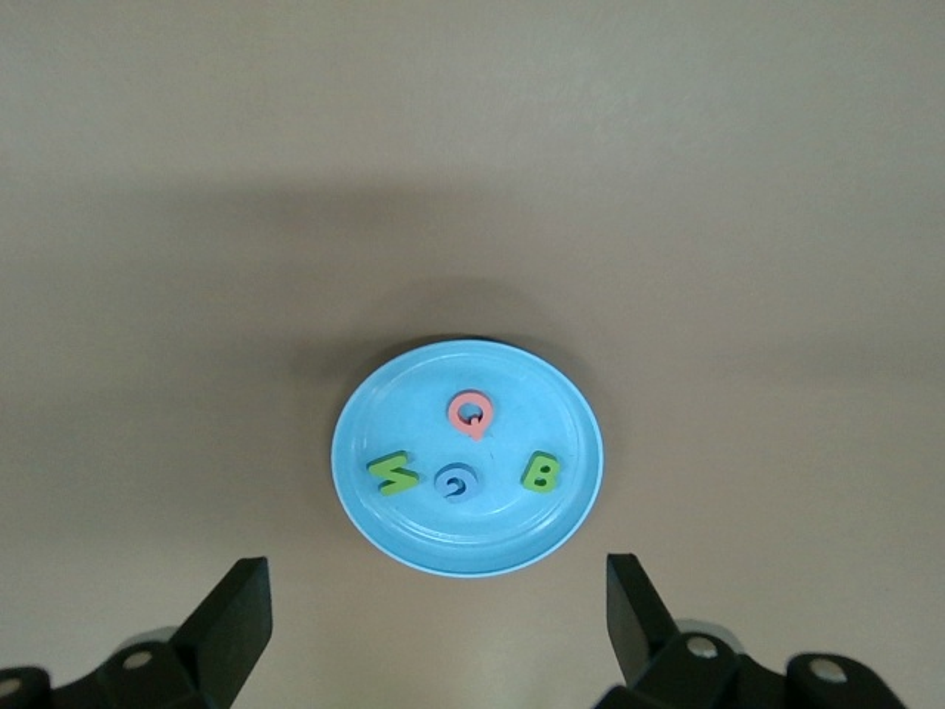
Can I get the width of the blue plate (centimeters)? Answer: 19.7
